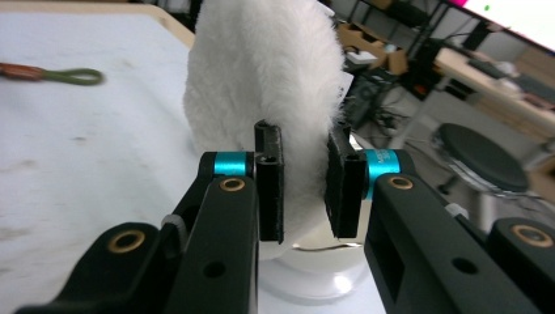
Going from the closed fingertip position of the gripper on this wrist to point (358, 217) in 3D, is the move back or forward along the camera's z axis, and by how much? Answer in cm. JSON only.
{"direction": "back", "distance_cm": 2.1}

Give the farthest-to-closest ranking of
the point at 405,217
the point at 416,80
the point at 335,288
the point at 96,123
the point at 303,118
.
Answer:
the point at 416,80, the point at 96,123, the point at 335,288, the point at 303,118, the point at 405,217

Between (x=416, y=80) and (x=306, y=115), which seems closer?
(x=306, y=115)

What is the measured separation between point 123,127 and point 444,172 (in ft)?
6.10

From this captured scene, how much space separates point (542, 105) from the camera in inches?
41.33

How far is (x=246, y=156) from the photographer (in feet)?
0.30

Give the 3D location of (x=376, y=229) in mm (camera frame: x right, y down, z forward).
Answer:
(27, 20, 78)

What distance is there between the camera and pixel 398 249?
0.206 ft

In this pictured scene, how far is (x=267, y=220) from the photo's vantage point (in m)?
0.09

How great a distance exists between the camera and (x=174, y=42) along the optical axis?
52.6 cm

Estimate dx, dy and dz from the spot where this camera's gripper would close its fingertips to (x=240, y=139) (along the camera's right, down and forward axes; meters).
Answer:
(-0.027, -0.015, 0.031)

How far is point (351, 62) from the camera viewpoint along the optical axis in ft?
5.03

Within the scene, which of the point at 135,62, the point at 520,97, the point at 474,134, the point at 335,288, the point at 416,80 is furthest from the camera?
the point at 416,80

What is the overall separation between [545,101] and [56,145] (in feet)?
4.85

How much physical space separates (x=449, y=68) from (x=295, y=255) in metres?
1.16

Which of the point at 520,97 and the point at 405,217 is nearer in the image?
the point at 405,217

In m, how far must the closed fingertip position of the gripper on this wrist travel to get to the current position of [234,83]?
0.06

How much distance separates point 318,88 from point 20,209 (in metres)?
0.27

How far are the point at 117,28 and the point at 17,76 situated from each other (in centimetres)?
21.2

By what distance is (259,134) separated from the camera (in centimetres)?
10.6

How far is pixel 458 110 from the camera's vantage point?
5.065ft

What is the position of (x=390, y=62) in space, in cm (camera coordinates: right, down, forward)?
(91.0, -75.7, 226.9)

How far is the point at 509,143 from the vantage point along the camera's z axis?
4.761 feet

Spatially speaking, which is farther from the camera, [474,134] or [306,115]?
[474,134]

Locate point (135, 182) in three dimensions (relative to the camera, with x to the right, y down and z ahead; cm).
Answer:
(-14.4, 2.6, 28.8)

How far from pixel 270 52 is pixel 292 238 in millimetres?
79

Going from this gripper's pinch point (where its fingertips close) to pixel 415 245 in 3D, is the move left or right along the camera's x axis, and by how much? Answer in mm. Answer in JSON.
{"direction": "right", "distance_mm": 18}
